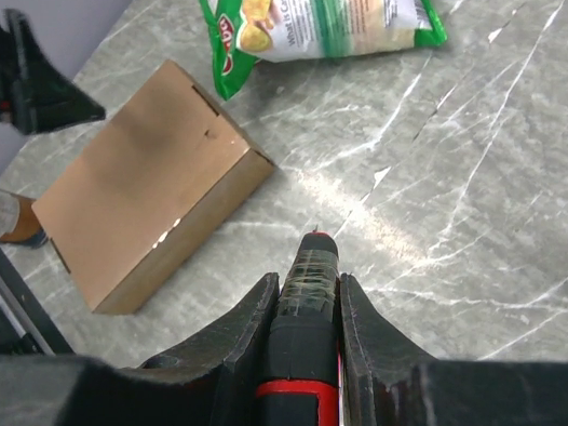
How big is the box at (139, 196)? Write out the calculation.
Physical size ≈ 26.1 cm
Edge pixels: (68, 269), (223, 112)
Apparent size = √((223 − 68)² + (269 − 112)²) = 221 px
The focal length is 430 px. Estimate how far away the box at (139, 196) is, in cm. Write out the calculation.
Distance from the camera = focal length × physical size ÷ apparent size = 430 × 26.1 ÷ 221 = 50.8 cm
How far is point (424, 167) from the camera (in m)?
0.454
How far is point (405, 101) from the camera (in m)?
0.476
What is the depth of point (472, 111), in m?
0.450
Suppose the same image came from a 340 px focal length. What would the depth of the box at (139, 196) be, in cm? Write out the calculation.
Distance from the camera = focal length × physical size ÷ apparent size = 340 × 26.1 ÷ 221 = 40.2 cm
